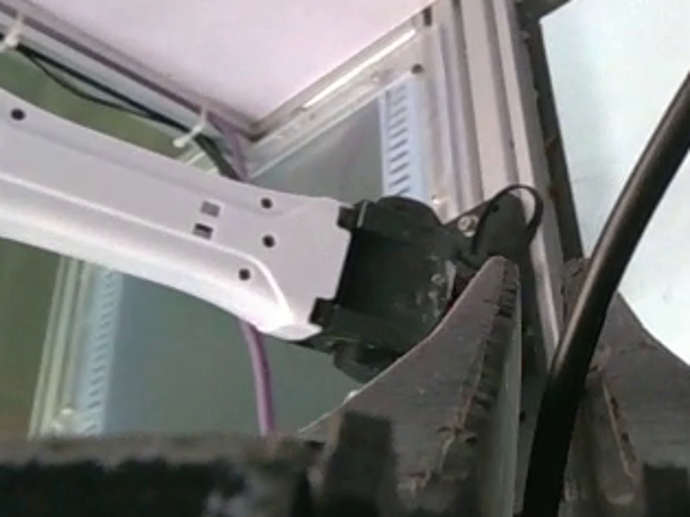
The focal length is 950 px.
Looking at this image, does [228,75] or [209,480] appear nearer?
[209,480]

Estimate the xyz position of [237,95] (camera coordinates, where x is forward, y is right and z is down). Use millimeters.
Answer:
(851, -90, -144)

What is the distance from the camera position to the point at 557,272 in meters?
0.565

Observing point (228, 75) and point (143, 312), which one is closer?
point (228, 75)

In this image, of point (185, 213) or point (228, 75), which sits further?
point (228, 75)

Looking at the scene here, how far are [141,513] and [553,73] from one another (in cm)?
61.6

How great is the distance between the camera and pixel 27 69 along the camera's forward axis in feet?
2.584

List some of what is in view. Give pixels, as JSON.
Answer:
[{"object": "thin black cable", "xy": [658, 141]}]

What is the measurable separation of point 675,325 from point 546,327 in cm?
8.7

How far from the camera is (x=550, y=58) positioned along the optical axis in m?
0.625

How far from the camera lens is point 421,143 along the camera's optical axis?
2.266ft

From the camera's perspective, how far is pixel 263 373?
0.692 m

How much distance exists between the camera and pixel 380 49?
77.7cm

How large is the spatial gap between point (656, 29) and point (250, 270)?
302mm

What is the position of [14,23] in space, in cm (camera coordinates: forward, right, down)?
(75.0, -24.1, -17.7)

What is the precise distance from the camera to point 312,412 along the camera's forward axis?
2.205 feet

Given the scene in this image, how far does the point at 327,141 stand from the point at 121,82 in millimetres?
173

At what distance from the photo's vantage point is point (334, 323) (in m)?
0.455
